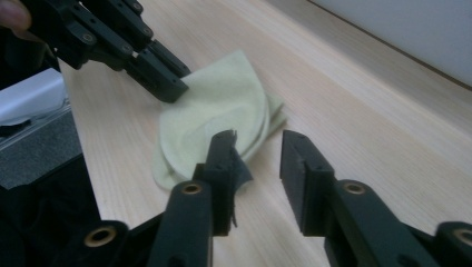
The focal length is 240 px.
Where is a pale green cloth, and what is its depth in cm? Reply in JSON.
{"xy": [225, 102], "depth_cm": 18.0}
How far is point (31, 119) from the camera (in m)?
1.160
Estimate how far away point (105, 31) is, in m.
0.151
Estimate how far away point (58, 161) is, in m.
1.024
